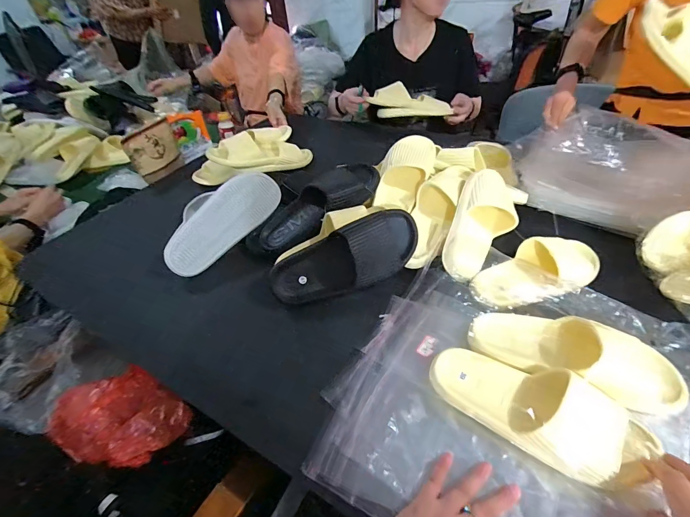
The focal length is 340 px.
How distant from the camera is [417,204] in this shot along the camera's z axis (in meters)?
0.673

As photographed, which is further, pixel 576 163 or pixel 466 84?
pixel 466 84

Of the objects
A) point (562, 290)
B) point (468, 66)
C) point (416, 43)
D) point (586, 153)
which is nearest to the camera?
point (562, 290)

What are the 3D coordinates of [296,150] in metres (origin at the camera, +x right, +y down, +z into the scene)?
(-0.141, -0.315, 0.983)

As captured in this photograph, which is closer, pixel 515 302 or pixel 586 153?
pixel 515 302

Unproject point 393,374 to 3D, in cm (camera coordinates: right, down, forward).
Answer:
(7.0, 16.7, 48.3)

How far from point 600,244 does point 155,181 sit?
115.5cm

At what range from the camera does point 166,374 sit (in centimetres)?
66.9

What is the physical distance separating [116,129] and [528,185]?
1.759 meters

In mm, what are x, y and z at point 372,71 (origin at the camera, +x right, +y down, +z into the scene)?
(98, -674, 1211)

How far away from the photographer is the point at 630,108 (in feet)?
2.625

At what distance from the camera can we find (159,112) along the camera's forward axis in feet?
5.127

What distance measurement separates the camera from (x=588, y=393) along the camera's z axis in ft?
1.264

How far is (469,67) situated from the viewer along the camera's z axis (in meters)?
1.268

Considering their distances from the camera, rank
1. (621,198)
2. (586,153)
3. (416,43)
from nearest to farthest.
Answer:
1. (621,198)
2. (586,153)
3. (416,43)

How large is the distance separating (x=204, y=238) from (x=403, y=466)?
53.8 centimetres

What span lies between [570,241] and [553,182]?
0.161 m

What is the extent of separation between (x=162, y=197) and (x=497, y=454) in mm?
1084

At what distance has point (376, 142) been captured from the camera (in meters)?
1.135

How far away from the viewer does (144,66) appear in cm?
201.6

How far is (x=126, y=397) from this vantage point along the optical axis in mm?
641

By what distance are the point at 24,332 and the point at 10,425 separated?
24.3cm
